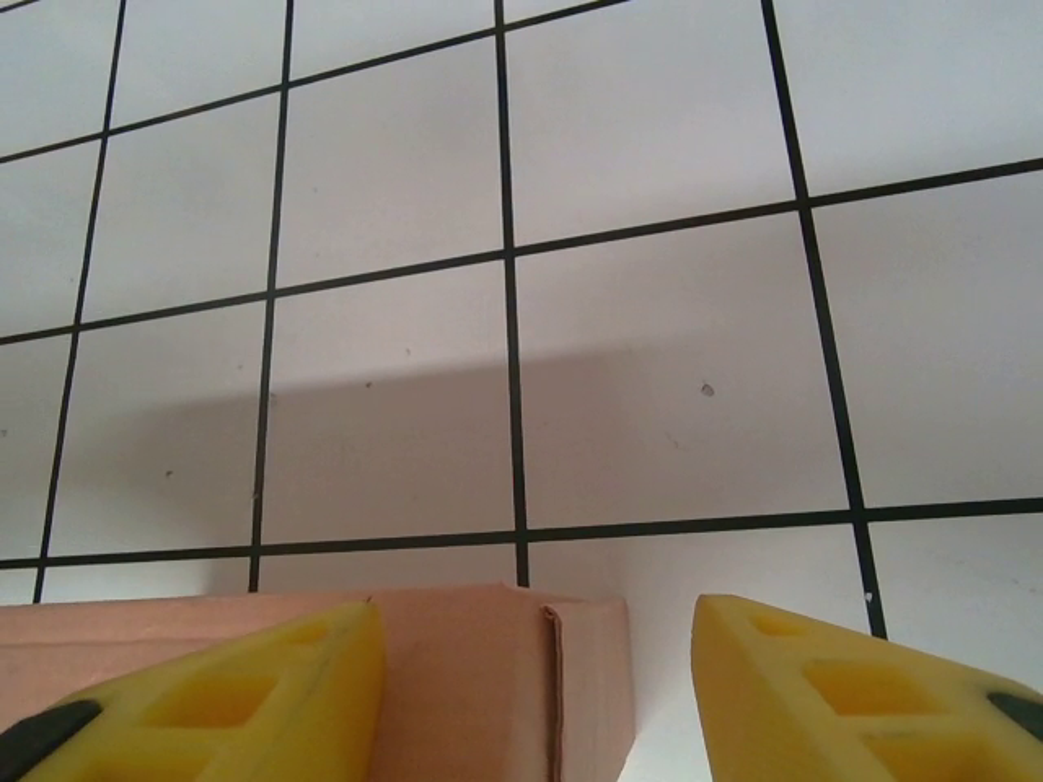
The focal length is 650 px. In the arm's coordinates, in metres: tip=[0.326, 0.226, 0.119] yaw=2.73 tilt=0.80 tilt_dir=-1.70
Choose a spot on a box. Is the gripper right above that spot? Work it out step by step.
Box: pixel (509, 688)
Where the gripper would land: (548, 632)
Error right in the image ≈ -0.005 m
Error up in the image ≈ -0.008 m
Image right, in the arm's axes = (cos(yaw), sin(yaw)) = (cos(2.73), sin(2.73)) = (-0.916, 0.400)
Image up, in the arm's axes = (-sin(yaw), cos(yaw)) = (-0.400, -0.916)
Move = error right * image right + error up * image up = -0.005 * (-0.916, 0.400) + (-0.008) * (-0.400, -0.916) = (0.008, 0.005) m
New position = tip + move = (0.326, 0.226) + (0.008, 0.005) = (0.334, 0.231) m
Distance to move = sqrt(0.008^2 + 0.005^2) = 0.009 m
Lined up (within 0.02 m)? 0.009 < 0.02, so yes
